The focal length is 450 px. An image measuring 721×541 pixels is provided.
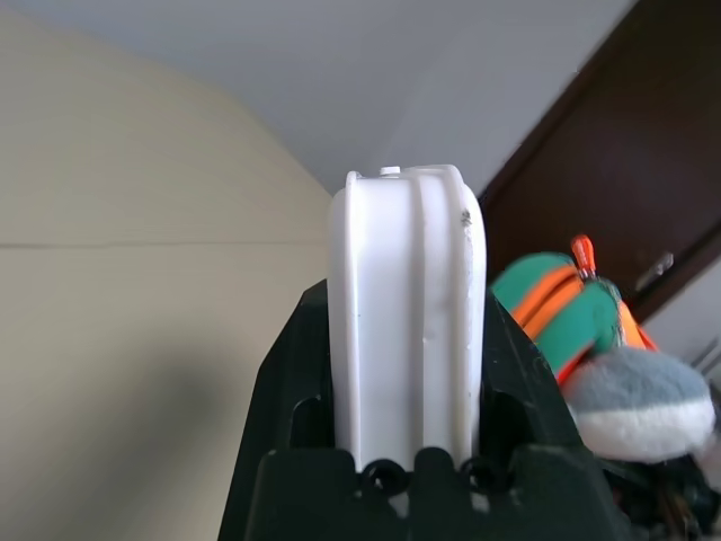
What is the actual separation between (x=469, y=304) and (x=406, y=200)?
22 millimetres

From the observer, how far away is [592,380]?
0.276m

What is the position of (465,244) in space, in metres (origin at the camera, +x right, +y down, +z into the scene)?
(0.018, -0.005, 0.077)

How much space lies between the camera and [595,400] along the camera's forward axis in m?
0.270

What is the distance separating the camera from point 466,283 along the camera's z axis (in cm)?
7.7

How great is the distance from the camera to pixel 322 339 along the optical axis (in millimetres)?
89

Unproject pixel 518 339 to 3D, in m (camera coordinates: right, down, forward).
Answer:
(0.031, 0.013, 0.089)

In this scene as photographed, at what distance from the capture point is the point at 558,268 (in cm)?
32.8

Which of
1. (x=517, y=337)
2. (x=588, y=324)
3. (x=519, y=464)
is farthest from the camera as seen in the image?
(x=588, y=324)

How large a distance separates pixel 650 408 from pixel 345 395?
0.256m

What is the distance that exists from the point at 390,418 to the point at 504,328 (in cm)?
3.1

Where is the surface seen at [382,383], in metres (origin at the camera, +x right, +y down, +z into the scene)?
(0.004, 0.020, 0.079)

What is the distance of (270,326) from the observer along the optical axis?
0.464 meters

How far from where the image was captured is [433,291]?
0.077 m

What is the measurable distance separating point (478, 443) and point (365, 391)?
2.2cm

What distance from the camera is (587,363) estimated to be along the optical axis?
28.5cm

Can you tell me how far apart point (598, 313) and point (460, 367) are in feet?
0.854

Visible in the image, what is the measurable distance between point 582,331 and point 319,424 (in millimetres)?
260

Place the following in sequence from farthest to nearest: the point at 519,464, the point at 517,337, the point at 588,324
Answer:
the point at 588,324 → the point at 517,337 → the point at 519,464

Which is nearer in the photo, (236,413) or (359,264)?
(359,264)

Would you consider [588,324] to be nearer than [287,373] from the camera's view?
No

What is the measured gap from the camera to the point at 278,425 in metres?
0.071
